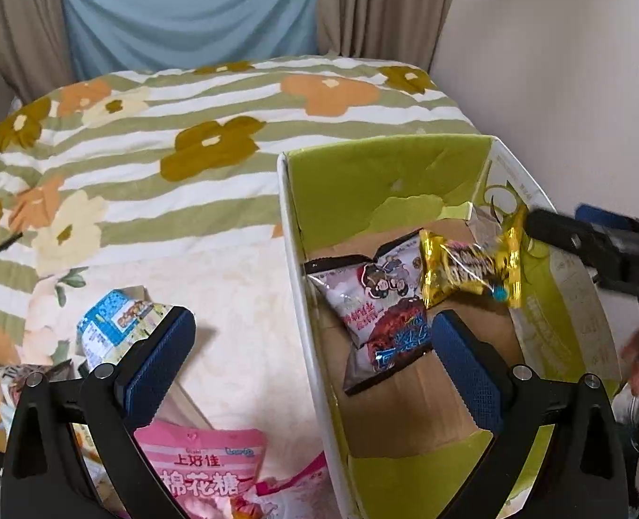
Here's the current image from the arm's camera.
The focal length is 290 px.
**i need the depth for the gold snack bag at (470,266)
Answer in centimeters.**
approximately 26.3 cm

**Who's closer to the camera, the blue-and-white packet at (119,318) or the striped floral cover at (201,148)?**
the blue-and-white packet

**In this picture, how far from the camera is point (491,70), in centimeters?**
approximately 74.7 cm

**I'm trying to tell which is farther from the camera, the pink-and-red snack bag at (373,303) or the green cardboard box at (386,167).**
the green cardboard box

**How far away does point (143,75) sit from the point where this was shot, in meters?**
approximately 0.864 m

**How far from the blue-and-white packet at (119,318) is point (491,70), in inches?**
approximately 47.7 in

